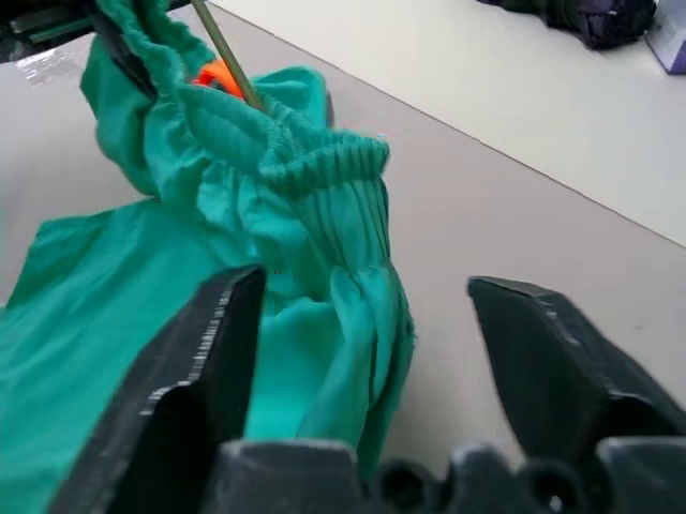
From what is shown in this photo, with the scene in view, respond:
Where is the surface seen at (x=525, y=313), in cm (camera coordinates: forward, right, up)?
(7.8, 3.4, -1.1)

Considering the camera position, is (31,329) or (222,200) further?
(31,329)

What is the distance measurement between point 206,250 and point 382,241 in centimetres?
19.5

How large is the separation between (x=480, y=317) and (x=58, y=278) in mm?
289

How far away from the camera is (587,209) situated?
0.298m

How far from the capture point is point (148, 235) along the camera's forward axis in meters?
0.298

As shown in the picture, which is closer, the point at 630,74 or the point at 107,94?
the point at 107,94

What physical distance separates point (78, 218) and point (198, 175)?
158 millimetres

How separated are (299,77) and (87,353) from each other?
304mm

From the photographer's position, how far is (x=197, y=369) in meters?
0.061

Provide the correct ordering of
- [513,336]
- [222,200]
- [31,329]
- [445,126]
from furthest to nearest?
[445,126], [31,329], [222,200], [513,336]

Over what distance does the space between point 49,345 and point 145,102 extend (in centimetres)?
15.4

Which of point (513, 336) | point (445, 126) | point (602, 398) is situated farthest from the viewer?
point (445, 126)

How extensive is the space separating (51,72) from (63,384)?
0.465m

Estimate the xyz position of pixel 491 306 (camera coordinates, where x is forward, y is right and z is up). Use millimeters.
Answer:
(94, 34, -12)

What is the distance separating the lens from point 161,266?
283 mm

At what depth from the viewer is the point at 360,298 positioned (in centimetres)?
10.8

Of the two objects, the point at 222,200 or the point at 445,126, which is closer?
the point at 222,200

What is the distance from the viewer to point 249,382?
0.083 meters

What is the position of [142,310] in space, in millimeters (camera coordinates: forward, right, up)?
(262, -123, -36)

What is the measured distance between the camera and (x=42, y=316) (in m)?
0.259

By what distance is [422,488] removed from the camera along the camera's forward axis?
2.37 inches

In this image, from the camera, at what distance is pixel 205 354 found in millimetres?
63
